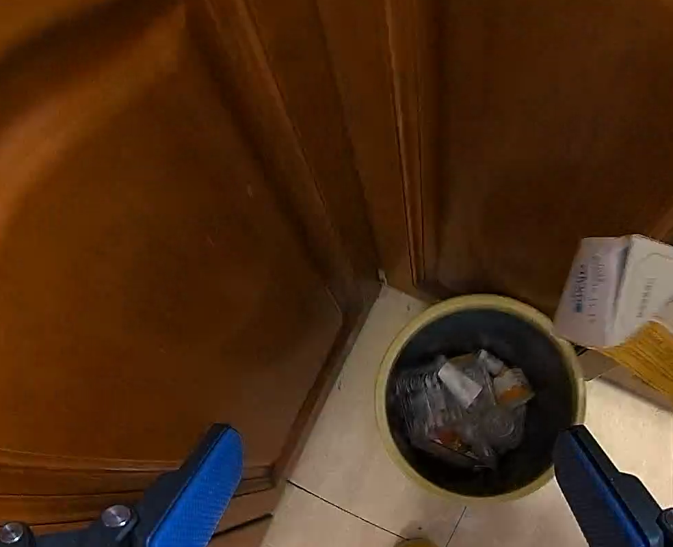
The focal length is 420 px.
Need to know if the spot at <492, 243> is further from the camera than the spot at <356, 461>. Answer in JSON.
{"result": false}

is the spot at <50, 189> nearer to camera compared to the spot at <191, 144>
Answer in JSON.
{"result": true}

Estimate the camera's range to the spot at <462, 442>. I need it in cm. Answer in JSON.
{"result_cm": 52.7}

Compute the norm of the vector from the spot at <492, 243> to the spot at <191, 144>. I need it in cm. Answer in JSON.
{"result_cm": 30.2}

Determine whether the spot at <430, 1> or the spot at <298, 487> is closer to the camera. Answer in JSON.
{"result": "spot at <430, 1>"}

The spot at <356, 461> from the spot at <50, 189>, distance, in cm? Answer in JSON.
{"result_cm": 59.9}

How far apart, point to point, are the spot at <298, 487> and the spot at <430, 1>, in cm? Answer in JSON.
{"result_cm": 65.8}

